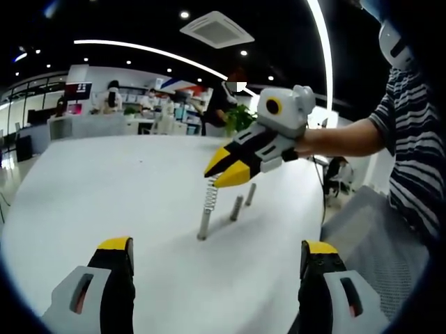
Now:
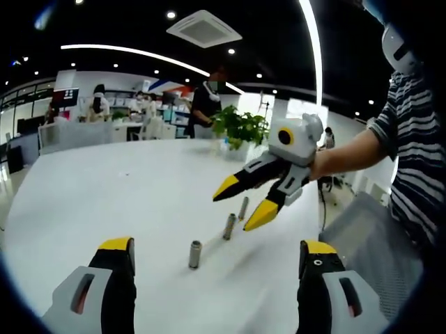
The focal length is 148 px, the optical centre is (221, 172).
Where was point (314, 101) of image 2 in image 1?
[325, 106]
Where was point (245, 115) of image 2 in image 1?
[255, 114]
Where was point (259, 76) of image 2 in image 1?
[271, 78]
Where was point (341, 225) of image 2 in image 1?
[342, 217]
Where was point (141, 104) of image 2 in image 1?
[153, 101]
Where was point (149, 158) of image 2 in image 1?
[162, 149]
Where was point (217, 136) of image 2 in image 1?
[228, 135]
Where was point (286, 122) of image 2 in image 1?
moved
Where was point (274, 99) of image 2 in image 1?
hidden
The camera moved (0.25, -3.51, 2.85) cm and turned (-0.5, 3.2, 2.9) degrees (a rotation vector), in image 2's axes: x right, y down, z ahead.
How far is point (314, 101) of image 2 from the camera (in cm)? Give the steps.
In image 1: (325, 106)
Lens distortion: too large to triangulate
Depth by eye ≈ 376.5 cm
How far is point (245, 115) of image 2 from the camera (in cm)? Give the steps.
In image 1: (255, 114)
Lens distortion: small
Without the rotation = (255, 114) rotated by (0.5, -3.2, -2.9) degrees = (244, 112)
Disparity in y = 112 - 115 = -3 px, too small to triangulate
Depth by eye ≈ 84.6 cm
